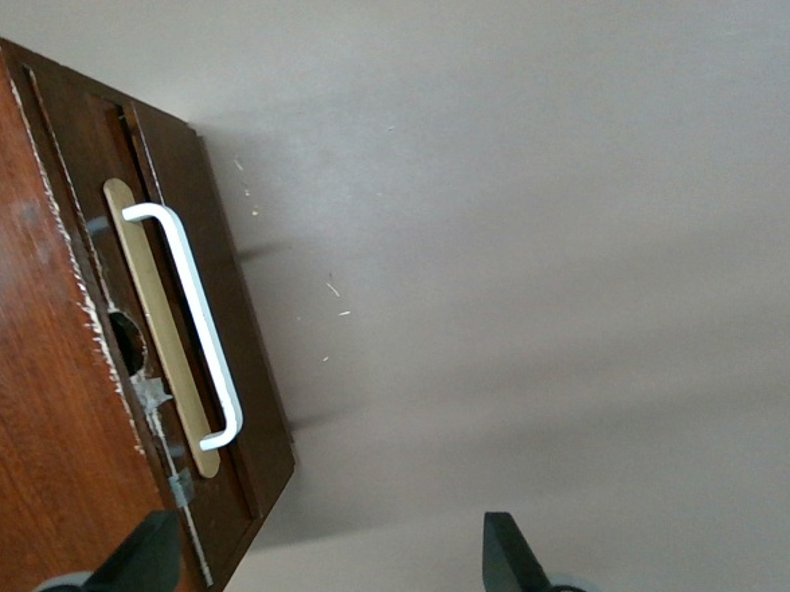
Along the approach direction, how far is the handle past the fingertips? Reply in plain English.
0.170 metres in the pointing direction.
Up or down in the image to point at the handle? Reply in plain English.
Up, in the camera frame.
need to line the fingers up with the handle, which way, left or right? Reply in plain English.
That's left.
